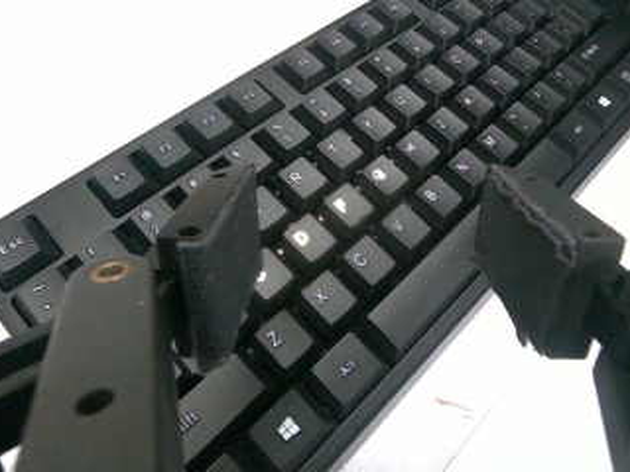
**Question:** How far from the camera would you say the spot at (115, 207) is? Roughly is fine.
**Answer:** 146 mm

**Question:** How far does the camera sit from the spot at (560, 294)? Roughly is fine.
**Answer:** 77 mm

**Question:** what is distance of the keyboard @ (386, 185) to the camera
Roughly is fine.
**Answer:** 154 mm

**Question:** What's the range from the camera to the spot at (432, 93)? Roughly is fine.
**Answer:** 176 mm

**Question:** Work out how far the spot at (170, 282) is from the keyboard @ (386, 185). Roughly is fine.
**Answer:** 94 mm

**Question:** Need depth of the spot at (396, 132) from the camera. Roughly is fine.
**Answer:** 168 mm

